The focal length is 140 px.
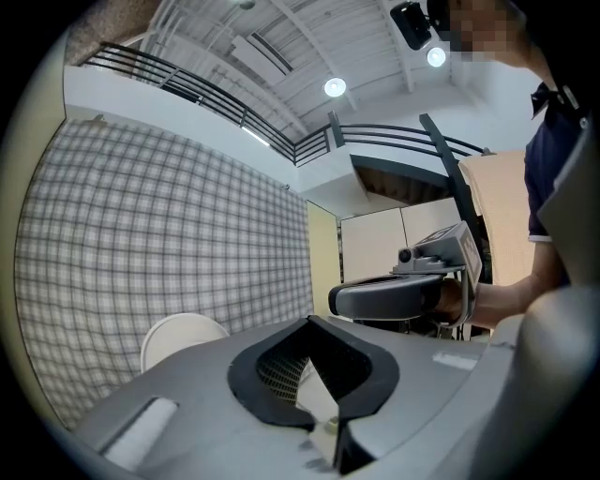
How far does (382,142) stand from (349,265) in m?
1.91

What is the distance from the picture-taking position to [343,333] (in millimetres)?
73

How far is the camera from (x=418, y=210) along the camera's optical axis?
1411 millimetres

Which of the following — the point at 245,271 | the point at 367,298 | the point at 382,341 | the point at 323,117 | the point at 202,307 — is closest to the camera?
the point at 382,341

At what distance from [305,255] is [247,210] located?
64.2cm

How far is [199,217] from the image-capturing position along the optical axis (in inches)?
23.01

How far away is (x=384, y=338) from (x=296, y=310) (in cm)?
111.4

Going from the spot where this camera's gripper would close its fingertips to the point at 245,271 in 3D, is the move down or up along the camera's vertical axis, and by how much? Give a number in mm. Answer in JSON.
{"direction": "down", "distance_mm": 111}

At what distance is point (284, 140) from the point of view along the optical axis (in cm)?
247.5

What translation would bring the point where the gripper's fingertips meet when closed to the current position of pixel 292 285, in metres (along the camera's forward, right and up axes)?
(0.945, -0.085, -0.277)

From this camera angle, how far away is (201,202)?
1.956ft

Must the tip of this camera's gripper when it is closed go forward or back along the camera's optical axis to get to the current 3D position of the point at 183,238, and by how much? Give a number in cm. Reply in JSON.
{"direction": "forward", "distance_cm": 40.8}

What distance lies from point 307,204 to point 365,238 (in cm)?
92.1

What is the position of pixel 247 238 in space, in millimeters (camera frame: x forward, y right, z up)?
(801, -318, 22)

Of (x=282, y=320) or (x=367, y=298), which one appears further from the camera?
(x=282, y=320)

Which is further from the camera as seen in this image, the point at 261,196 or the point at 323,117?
the point at 323,117

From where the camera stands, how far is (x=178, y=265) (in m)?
0.49

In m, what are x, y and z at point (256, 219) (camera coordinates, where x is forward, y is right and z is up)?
(0.867, -0.289, 0.143)

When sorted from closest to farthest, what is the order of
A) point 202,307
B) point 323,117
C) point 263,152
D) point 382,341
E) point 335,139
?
point 382,341 → point 202,307 → point 263,152 → point 335,139 → point 323,117

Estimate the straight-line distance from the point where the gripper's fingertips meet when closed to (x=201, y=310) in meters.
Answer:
0.68

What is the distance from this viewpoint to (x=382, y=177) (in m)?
2.09

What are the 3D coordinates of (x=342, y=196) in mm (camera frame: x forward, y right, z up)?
(2470, 741, 844)

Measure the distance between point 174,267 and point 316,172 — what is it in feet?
7.82

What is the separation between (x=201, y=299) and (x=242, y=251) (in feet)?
1.08

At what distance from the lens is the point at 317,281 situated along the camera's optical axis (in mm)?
1351

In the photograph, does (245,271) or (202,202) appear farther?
(245,271)

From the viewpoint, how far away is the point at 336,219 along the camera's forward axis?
1.90 metres
